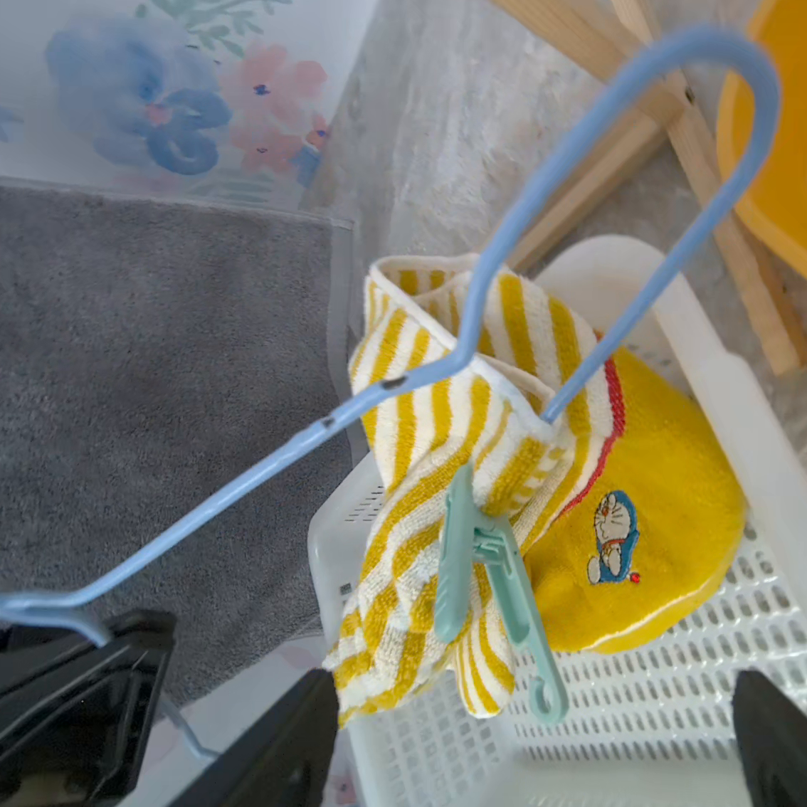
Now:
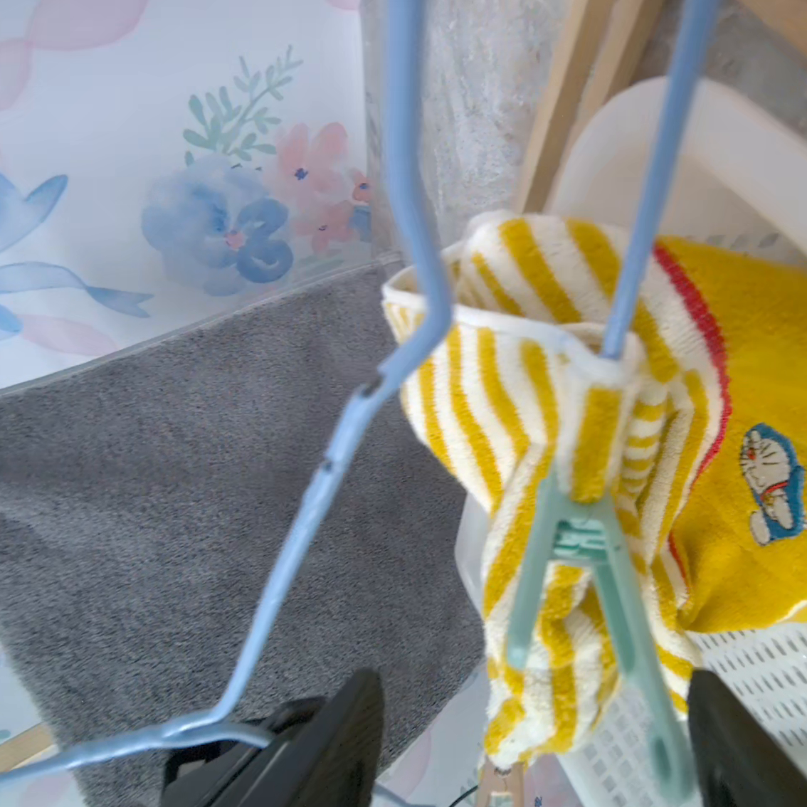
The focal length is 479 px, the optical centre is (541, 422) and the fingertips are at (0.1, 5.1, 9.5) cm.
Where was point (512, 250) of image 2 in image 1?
[503, 297]
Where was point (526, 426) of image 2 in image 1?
[451, 429]
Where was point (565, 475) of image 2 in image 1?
[483, 493]
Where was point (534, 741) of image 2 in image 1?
[370, 692]
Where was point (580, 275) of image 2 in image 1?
[546, 338]
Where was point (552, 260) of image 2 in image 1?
[530, 318]
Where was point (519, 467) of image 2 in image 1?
[426, 458]
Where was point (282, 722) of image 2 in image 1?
[128, 626]
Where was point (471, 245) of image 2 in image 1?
[468, 275]
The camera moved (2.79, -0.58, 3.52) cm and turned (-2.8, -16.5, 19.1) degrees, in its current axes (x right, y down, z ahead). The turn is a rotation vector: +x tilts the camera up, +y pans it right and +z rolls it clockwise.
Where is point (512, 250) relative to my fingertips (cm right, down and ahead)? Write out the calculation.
Same point in image 1: (503, 297)
Lens distortion: small
Without the rotation = (503, 297) rotated by (2.8, 16.5, -19.1) degrees = (596, 268)
Shift in x = 596 - 512 = 84 px
Pixels from centre = 596 - 541 = 55 px
Depth = (focal length * move right - pixels from centre * move ahead) / shift = (479 * 2.79 - 55 * 3.52) / 84 = (1336.41 - 193.6) / 84 = 1142.81 / 84 = 13.6 cm
Right of the camera ~ -0.8 cm
Down from the camera ~ -4.6 cm
Offset = (right, down, depth) - fingertips = (-0.8, -4.6, 13.6) - (0.1, 5.1, 9.5) = (-0.9, -9.7, 4.1) cm
Between the fingers? no
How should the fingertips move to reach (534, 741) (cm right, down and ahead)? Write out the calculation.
Same point in image 1: (370, 692)
Lens distortion: small, but non-square pixels can throw off triangulation
Estimated depth ~ 15.5 cm
Right of the camera ~ -0.2 cm
Down from the camera ~ 9.7 cm
Offset = (right, down, depth) - fingertips = (-0.2, 9.7, 15.5) - (0.1, 5.1, 9.5) = (-0.3, 4.6, 6.0) cm
Between the fingers? no
